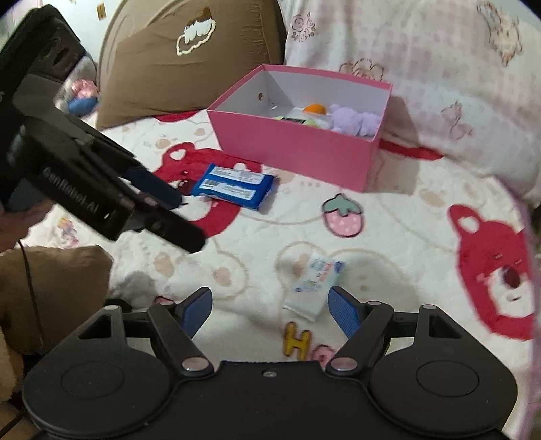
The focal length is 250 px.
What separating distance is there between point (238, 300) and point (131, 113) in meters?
0.660

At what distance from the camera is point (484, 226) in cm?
30.2

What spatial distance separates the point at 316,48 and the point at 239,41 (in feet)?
0.594

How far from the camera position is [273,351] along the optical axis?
0.263 meters

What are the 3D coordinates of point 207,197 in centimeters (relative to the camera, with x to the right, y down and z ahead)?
(-10.5, -6.3, 42.0)

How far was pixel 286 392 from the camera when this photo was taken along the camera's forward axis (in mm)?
49

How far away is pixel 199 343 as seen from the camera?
0.273m

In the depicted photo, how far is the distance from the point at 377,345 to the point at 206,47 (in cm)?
66.6

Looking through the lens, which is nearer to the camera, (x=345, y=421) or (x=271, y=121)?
(x=345, y=421)

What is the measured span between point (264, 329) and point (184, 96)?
59.4 cm

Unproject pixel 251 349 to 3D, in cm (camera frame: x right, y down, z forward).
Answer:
(-2.0, 13.0, 26.7)

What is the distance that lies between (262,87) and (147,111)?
13.90 inches

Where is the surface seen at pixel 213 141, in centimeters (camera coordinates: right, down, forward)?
(-11.8, -19.7, 50.3)

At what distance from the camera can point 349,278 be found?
0.997ft

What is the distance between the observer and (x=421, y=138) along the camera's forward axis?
408mm

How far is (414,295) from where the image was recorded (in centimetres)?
27.4

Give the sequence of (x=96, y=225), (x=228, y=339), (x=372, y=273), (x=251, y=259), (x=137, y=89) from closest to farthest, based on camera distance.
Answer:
1. (x=96, y=225)
2. (x=228, y=339)
3. (x=372, y=273)
4. (x=251, y=259)
5. (x=137, y=89)

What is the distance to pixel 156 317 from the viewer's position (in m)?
0.079

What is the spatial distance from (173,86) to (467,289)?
0.763 metres

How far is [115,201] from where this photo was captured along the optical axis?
93mm

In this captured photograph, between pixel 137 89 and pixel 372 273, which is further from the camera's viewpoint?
pixel 137 89

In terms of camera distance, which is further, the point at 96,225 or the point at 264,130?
the point at 264,130

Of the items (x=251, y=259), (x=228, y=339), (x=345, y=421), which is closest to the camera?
(x=345, y=421)
